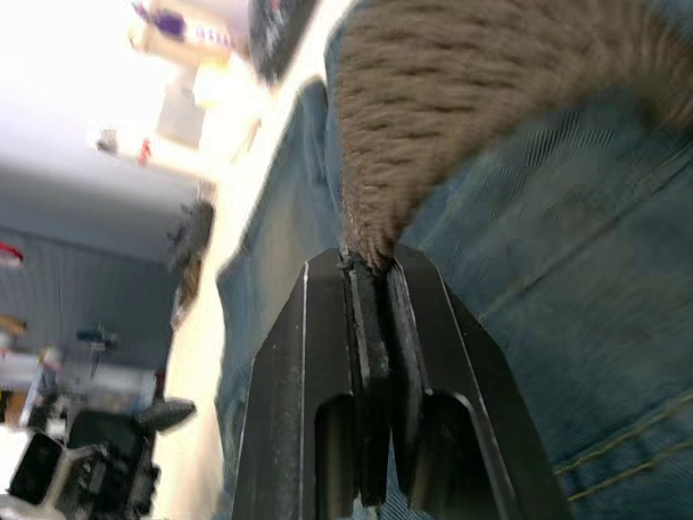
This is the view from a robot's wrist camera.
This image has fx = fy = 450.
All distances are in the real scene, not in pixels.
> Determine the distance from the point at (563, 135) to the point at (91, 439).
35.4cm or so.
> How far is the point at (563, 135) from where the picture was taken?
Maybe 13.6cm.
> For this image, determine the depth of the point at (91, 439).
Close to 32.0cm.
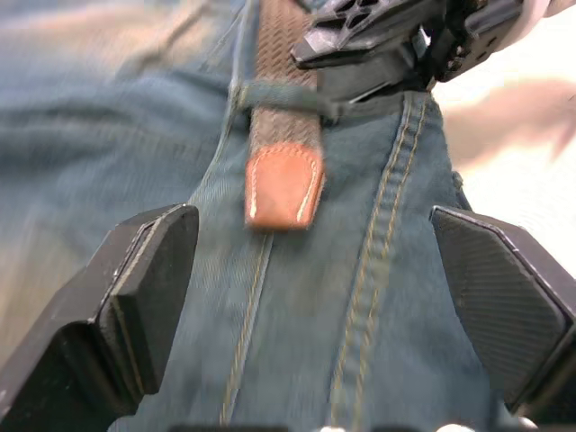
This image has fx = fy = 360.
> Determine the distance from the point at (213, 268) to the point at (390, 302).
8.4cm or so.
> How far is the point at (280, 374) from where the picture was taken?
Maybe 14.4cm.
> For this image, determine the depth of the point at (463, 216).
Close to 9.1cm.
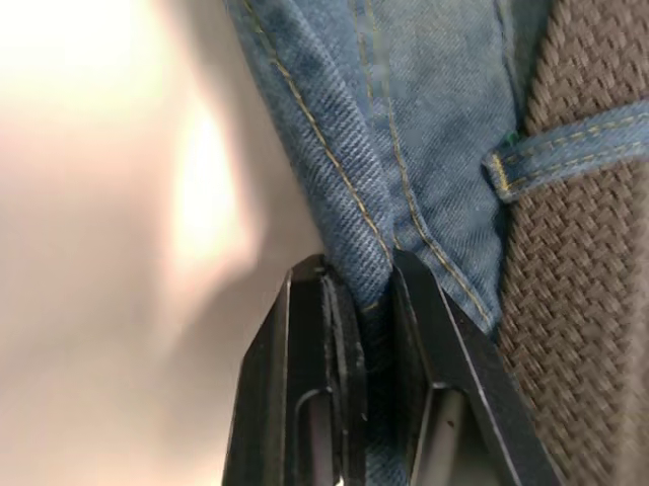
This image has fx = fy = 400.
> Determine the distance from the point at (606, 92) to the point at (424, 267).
7.2cm or so.
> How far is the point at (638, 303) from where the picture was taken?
Maybe 10.0cm.
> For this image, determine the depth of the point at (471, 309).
Close to 9.9cm.
